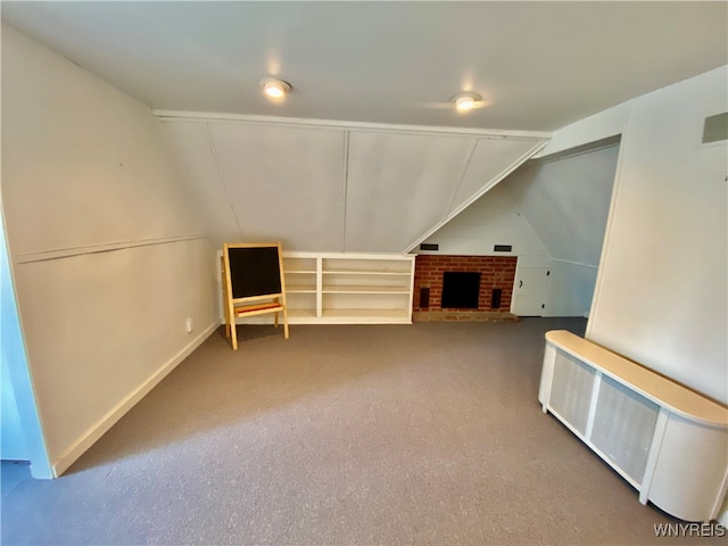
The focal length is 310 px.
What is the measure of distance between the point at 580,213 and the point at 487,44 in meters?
2.44

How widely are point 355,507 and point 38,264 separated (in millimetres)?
1925

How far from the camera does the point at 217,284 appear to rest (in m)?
3.69

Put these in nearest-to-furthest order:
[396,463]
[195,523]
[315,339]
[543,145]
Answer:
[195,523], [396,463], [543,145], [315,339]

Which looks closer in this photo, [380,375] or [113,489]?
[113,489]

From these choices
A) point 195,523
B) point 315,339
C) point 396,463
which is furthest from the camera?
point 315,339

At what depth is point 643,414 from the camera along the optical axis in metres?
1.54

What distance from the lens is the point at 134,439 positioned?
1.86m

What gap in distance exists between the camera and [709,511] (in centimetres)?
141

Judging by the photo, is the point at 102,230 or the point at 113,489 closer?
the point at 113,489

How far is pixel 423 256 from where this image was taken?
419 cm

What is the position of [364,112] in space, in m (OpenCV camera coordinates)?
(0.00, -1.16, 2.21)

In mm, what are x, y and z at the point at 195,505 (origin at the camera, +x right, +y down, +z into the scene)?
(-797, 1098, 1448)

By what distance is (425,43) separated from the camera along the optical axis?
1347 millimetres

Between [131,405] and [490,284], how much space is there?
13.6 feet

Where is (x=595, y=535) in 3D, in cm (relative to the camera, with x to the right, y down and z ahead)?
(103, 116, 136)

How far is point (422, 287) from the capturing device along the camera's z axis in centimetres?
430

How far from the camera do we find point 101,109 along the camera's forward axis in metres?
1.83

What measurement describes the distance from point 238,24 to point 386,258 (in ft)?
9.60

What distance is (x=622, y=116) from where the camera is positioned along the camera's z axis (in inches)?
76.9

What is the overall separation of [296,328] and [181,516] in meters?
2.43

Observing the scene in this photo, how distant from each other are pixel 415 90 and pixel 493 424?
2.21 meters

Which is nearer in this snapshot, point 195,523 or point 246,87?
point 195,523
